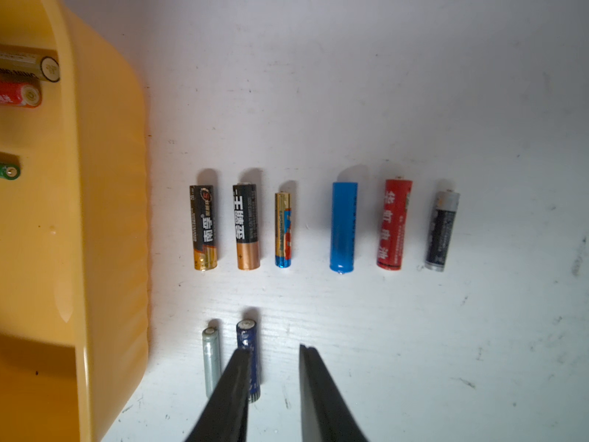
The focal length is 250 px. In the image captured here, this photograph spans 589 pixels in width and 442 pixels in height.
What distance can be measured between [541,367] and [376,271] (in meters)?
0.111

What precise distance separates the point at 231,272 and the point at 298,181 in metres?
0.069

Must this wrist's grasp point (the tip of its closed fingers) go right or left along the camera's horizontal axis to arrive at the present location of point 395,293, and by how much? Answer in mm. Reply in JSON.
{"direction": "right", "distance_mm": 70}

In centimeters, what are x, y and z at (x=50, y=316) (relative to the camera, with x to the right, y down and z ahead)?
(-17.6, 6.4, 16.2)

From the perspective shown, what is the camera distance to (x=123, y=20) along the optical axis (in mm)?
138

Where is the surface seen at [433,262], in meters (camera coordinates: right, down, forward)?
(0.077, 0.022, 0.148)

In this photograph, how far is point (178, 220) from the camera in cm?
15.4

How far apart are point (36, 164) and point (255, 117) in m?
0.149

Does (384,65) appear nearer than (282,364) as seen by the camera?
Yes

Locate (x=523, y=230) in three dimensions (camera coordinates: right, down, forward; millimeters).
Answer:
(128, 5, 153)

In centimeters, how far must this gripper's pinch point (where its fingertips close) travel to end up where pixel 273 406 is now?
10.1

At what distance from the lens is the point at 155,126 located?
0.478 feet

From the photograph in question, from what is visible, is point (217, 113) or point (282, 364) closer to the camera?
point (217, 113)

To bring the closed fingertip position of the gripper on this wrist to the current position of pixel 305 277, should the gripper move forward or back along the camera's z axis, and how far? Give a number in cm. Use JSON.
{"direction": "forward", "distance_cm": 6.3}

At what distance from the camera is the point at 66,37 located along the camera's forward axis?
0.084 meters

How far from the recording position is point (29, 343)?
0.165 meters

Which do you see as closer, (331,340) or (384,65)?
(384,65)

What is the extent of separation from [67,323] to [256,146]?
0.587ft

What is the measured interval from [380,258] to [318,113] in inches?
3.35

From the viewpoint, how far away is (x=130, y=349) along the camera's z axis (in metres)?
0.138

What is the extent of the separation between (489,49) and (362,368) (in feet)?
0.604

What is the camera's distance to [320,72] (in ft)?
0.467

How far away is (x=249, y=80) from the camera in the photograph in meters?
0.143

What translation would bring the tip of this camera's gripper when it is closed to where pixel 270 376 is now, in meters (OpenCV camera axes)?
(-0.008, 0.048, 0.072)

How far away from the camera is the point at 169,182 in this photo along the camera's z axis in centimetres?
15.0
